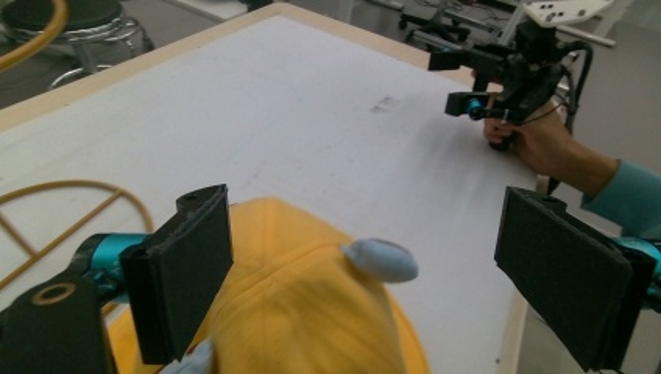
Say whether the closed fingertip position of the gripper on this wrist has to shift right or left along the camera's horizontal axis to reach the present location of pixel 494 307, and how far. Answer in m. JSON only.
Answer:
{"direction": "right", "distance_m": 0.127}

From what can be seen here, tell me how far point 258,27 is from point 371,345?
576 mm

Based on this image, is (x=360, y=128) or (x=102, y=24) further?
(x=102, y=24)

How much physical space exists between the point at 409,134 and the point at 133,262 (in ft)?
1.312

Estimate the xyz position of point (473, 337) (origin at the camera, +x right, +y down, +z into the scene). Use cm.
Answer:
(11.0, 11.6, 26.0)

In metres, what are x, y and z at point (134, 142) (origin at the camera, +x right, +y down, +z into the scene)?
(-0.208, -0.047, 0.357)

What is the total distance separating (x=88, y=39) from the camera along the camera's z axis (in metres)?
1.004

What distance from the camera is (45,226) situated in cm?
27.9

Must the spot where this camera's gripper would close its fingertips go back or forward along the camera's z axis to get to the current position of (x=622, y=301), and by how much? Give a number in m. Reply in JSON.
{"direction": "back", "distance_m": 0.053}

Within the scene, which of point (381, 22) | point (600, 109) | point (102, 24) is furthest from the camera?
point (381, 22)

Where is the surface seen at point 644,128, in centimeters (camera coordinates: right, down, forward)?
(167.4, -31.2, 179.2)

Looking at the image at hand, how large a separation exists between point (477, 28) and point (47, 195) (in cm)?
270.1

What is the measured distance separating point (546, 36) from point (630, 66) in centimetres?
287.8

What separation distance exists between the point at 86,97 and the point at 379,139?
354mm

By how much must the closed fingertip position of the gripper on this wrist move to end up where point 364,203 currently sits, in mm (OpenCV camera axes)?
(24, 9, 226)

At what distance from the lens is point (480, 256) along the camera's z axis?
0.313 m

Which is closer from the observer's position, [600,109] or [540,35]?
[540,35]

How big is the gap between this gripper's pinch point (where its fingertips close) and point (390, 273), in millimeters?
63

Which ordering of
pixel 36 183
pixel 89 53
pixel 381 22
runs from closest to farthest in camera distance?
pixel 36 183 → pixel 89 53 → pixel 381 22

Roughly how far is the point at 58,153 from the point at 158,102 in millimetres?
120

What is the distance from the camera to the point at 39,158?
1.074 ft

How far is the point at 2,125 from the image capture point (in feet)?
1.198

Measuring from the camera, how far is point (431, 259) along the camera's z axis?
30.4 centimetres

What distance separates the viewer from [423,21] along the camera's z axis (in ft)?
7.435

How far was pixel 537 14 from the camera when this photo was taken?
0.318 metres

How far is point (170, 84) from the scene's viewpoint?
43.7 cm

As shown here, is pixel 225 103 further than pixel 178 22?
No
